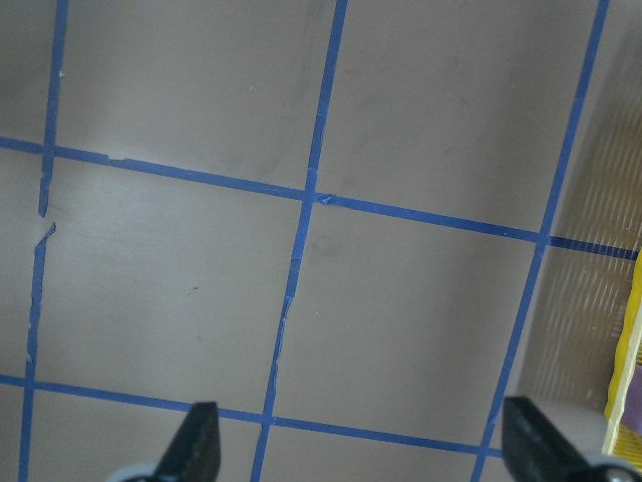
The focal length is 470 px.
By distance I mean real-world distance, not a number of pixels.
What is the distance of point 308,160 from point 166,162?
13.4cm

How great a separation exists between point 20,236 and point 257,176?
0.235 m

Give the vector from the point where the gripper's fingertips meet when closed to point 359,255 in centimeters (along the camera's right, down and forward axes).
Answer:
(2.4, -4.3, 30.2)

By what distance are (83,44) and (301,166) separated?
22.2 centimetres

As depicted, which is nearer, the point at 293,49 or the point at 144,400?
the point at 293,49

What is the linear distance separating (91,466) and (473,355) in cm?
42.2

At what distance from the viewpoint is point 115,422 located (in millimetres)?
487

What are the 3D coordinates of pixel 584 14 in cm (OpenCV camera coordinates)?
(24.0, -20.8, 42.7)

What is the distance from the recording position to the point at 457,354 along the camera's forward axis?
48.6 centimetres

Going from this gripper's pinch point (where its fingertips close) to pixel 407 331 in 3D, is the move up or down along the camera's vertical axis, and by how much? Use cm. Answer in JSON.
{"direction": "down", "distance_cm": 3.6}

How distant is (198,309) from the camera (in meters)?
0.467

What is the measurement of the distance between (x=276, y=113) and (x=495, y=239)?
0.806 feet

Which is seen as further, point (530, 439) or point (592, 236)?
point (592, 236)

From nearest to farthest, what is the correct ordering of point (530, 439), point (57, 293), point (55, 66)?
point (530, 439) < point (55, 66) < point (57, 293)

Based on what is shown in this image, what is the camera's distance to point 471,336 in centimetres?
48.2

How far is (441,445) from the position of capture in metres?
0.505

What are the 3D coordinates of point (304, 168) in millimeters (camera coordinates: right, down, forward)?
(-18, -69, 444)

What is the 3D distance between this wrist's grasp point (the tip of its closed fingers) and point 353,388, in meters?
0.343

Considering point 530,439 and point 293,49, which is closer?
point 530,439

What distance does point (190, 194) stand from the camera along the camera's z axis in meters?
0.445

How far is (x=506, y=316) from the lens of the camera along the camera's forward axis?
480 mm

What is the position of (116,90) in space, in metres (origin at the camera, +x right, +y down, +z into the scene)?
(-0.188, -0.137, 0.425)

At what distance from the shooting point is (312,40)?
0.423m

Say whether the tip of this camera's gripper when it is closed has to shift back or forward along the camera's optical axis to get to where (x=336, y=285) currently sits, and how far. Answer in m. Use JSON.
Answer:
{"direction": "forward", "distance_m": 0.307}

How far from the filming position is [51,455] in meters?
0.492

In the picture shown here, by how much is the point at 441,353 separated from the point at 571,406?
0.516 feet

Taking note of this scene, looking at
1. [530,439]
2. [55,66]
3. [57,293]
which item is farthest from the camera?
[57,293]
